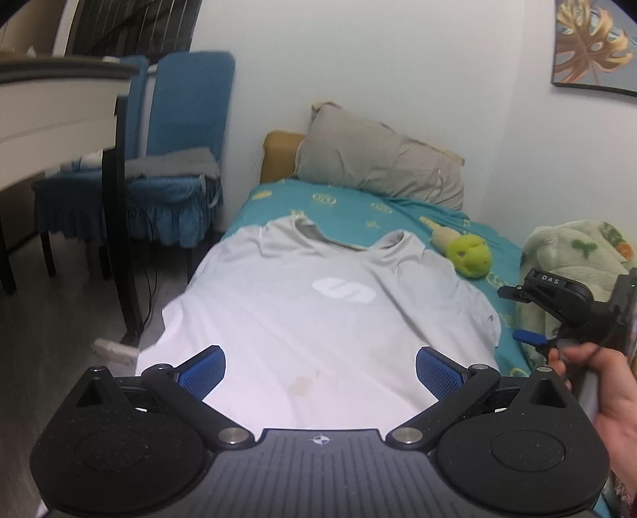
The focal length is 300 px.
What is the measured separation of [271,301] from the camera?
406mm

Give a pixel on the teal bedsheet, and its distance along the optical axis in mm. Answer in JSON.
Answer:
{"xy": [350, 203], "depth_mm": 943}

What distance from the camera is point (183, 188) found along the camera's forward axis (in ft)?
2.723

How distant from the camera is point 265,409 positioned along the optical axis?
0.260 meters

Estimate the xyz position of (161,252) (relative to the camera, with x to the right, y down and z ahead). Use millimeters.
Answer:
(-732, -109, 1209)

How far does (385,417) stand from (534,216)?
46.40 inches

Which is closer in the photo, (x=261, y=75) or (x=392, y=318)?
(x=392, y=318)

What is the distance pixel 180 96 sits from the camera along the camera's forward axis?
991 millimetres

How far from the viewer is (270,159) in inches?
43.14

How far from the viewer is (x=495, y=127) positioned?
1.155 metres

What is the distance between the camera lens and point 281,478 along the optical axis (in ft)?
0.151

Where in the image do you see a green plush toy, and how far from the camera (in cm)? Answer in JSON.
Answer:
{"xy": [468, 249], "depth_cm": 66.2}

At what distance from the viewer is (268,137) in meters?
1.112

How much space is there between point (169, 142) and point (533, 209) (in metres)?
1.598

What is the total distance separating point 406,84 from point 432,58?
19.8 cm

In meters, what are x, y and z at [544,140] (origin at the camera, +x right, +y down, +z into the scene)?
(0.956, -0.585, 0.900)

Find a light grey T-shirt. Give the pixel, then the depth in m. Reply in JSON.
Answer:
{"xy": [319, 311], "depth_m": 0.398}

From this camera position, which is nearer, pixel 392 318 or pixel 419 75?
pixel 392 318

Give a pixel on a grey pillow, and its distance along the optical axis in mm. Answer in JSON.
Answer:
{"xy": [378, 159], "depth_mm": 1036}

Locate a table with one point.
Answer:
[60,104]

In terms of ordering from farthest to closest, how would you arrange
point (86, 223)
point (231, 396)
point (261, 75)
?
point (261, 75) > point (86, 223) > point (231, 396)

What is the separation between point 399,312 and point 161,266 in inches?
42.01
